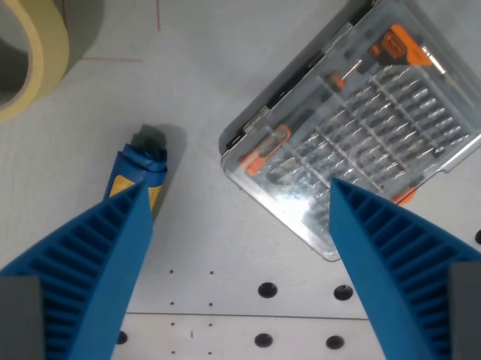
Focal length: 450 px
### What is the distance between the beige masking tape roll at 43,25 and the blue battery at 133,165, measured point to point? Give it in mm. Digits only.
109

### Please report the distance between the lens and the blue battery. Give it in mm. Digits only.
337

